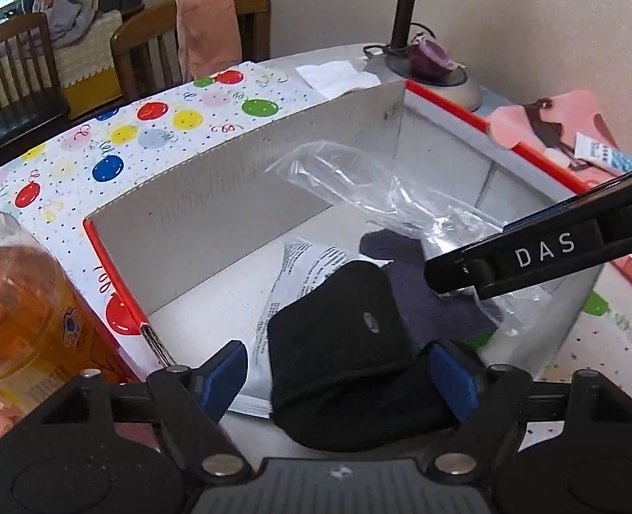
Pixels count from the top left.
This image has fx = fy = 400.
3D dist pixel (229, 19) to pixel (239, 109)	22.8 inches.
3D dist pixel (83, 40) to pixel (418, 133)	65.7 inches.
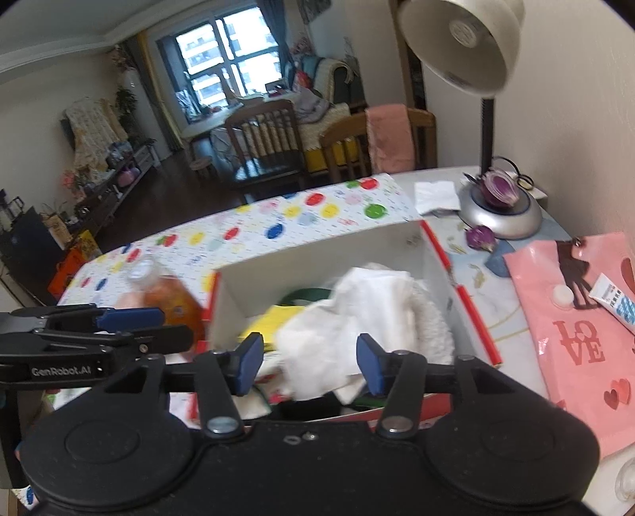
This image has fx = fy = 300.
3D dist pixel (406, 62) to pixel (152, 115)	156.0 inches.
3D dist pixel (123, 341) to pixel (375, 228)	11.7 inches.
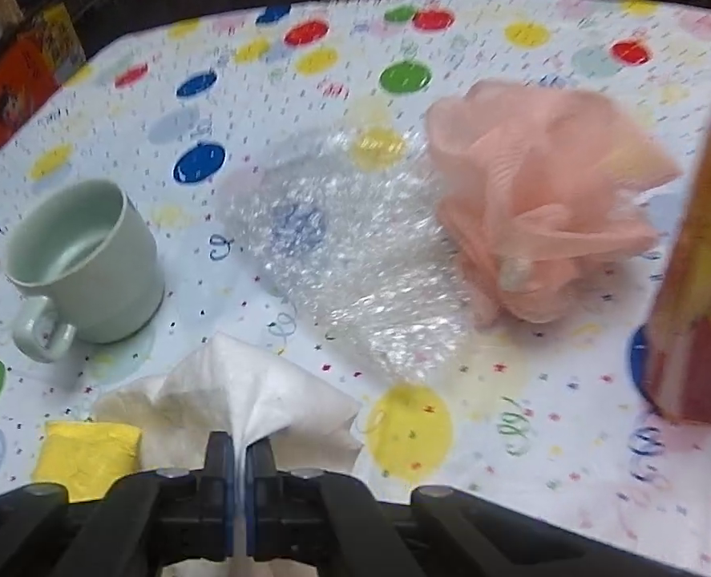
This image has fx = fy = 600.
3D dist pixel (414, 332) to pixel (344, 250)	3.0 inches.
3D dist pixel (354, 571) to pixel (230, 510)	1.5 inches.
